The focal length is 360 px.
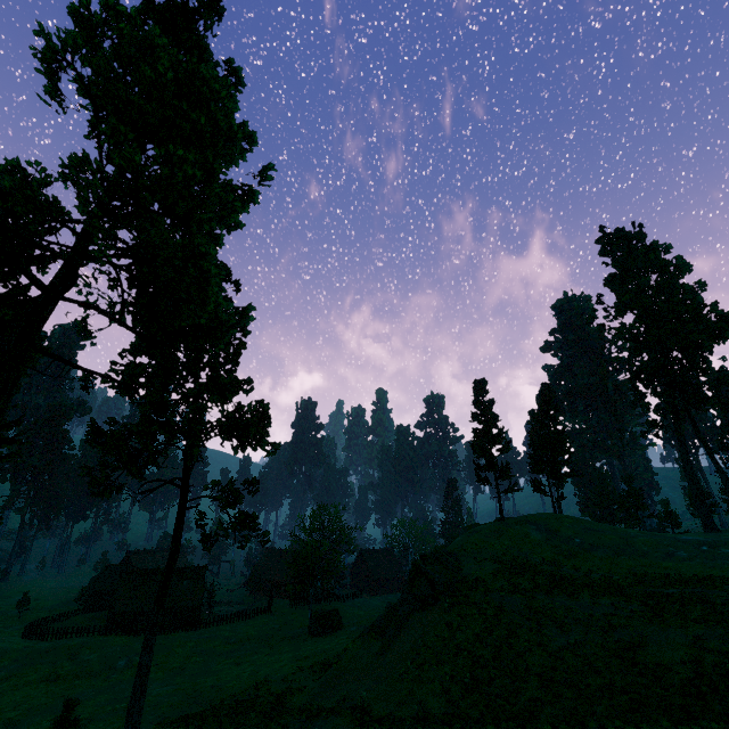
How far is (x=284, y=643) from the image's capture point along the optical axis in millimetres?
41375

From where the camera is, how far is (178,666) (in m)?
38.1

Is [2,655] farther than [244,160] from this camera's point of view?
Yes

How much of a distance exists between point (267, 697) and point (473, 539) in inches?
840

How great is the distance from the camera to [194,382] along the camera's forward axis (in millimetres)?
22734

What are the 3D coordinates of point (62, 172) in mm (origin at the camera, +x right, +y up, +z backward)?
(-15855, 10062, -19109)

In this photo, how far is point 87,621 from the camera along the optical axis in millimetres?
55906

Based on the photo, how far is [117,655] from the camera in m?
38.6

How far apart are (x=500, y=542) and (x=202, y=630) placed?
1667 inches

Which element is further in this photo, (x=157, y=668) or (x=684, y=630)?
(x=157, y=668)

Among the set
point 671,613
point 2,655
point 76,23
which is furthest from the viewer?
point 2,655

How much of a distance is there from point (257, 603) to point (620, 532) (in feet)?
207

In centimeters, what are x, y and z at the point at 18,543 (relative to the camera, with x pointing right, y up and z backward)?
(-6935, -3599, -7312)

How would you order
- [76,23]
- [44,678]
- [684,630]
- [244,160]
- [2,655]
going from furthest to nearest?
[2,655], [44,678], [244,160], [684,630], [76,23]

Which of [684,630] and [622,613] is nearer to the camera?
[684,630]

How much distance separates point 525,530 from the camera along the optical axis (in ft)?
120

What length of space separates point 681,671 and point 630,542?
21685 millimetres

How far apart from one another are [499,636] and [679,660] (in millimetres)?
7982

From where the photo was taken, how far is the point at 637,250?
51.5 meters

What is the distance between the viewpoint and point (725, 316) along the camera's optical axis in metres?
43.7

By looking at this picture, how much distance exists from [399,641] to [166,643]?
3551 cm

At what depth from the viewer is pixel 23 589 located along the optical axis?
69438 millimetres

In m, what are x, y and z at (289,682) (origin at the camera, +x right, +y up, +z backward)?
(-5.55, -23.68, -27.11)
